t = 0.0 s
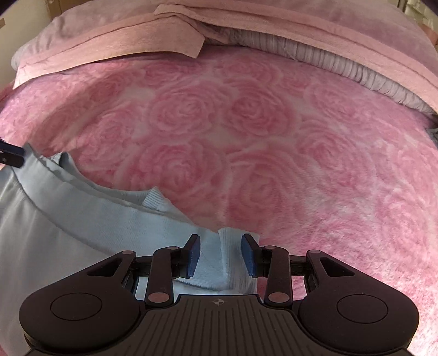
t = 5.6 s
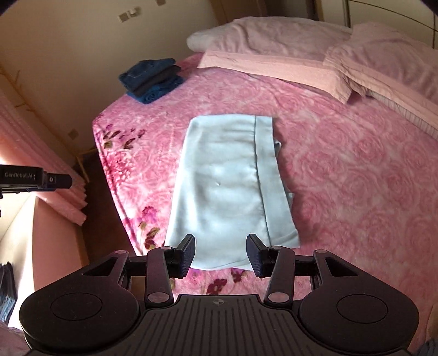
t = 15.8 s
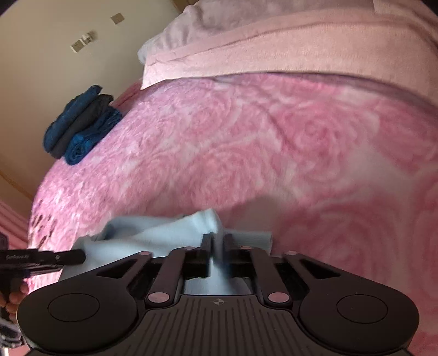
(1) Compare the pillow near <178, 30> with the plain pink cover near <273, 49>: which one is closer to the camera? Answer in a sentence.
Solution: That's the plain pink cover.
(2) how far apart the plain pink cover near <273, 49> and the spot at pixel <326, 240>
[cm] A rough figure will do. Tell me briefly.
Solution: About 29 cm apart.
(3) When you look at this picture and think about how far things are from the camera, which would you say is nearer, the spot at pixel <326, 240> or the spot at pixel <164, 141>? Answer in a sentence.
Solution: The spot at pixel <326, 240> is in front.
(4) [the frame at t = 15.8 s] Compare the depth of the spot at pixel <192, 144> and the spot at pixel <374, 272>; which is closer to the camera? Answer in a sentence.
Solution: It looks like the spot at pixel <374, 272> is nearer.
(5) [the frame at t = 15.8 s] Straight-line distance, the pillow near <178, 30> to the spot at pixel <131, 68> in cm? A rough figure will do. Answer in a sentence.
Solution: I'd say 133 cm.
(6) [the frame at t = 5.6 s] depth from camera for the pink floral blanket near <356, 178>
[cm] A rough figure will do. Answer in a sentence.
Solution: The pink floral blanket near <356, 178> sits about 42 cm away.
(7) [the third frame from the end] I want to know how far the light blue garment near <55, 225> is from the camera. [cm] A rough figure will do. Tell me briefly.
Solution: Roughly 18 cm from the viewpoint.
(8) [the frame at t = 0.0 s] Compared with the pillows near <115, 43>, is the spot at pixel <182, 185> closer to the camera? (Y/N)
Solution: Y
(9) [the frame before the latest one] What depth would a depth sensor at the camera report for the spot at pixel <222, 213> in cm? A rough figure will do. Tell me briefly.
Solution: Roughly 44 cm.
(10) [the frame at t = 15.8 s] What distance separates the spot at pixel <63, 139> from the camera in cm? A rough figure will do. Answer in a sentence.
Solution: I'd say 48 cm.
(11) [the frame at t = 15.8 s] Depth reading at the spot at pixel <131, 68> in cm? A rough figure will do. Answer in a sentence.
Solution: The spot at pixel <131, 68> sits about 141 cm away.
